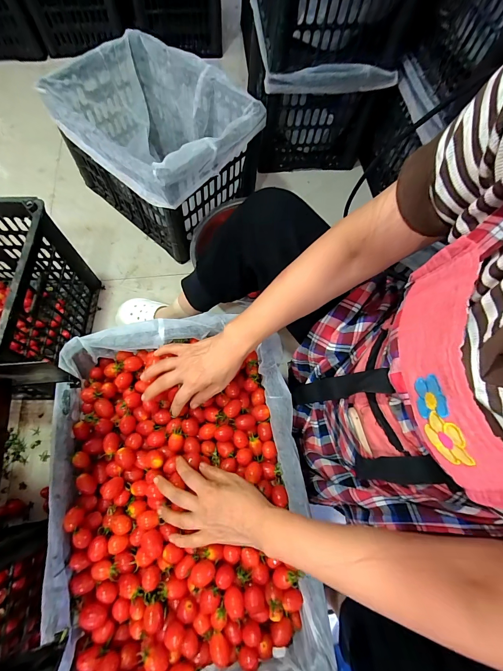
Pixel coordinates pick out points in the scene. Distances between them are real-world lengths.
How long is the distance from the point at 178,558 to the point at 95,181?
3.181ft

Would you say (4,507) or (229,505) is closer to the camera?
(229,505)

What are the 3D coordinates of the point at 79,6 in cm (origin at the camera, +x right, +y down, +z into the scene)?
(-55.5, -104.8, 92.0)

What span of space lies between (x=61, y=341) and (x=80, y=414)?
0.257 meters

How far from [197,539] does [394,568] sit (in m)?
0.221

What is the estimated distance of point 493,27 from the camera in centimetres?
61.5

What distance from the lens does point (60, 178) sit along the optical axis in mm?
891

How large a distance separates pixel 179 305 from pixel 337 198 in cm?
71.3

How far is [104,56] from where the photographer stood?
0.706 m

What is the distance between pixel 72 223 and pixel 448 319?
963 millimetres

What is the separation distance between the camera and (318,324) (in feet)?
1.494

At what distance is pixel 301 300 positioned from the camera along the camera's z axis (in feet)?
1.252

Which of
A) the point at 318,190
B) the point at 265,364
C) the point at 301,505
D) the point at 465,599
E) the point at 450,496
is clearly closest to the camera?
the point at 465,599

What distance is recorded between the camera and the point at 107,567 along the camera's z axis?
14.45 inches

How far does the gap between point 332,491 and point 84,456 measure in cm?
37.4

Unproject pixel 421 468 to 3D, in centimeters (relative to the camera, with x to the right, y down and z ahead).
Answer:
(19.0, 15.1, 34.2)

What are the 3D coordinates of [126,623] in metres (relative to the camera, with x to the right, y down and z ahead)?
(-0.165, 0.379, 0.365)

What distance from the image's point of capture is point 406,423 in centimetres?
35.1

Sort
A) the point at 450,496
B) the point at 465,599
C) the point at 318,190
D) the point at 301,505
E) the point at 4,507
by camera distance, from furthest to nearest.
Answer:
the point at 318,190
the point at 4,507
the point at 301,505
the point at 450,496
the point at 465,599

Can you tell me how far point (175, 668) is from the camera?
13.27 inches

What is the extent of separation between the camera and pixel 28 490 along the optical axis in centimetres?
59.9

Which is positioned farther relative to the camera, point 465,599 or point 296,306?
point 296,306

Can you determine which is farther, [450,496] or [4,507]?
[4,507]
